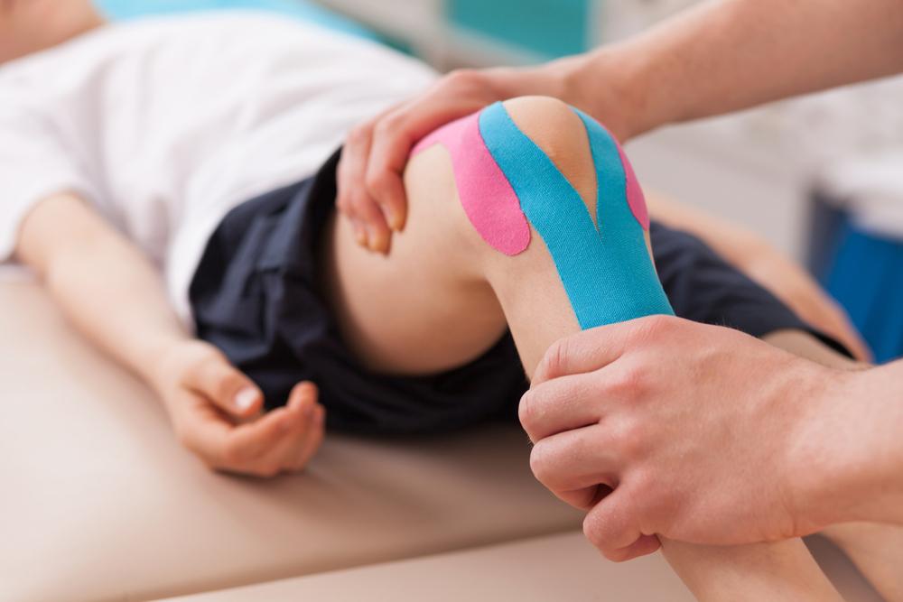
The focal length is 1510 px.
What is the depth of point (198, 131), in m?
0.97
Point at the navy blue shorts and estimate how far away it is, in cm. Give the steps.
Pixel: (311, 347)
Endpoints: (194, 310), (808, 328)
Apparent size = √((808 − 194)² + (328 − 310)²) = 614 px
Physical size ≈ 33.0 cm
Distance from the camera = focal length × physical size / apparent size = 1510 × 33.0 / 614 = 81.2 cm
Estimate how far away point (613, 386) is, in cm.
60.8
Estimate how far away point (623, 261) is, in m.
0.66
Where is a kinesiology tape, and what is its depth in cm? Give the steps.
Pixel: (558, 213)
Endpoints: (451, 123), (672, 312)
Apparent size = √((672 − 451)² + (312 − 123)²) = 291 px
Physical size ≈ 13.0 cm
Distance from the camera = focal length × physical size / apparent size = 1510 × 13.0 / 291 = 67.5 cm
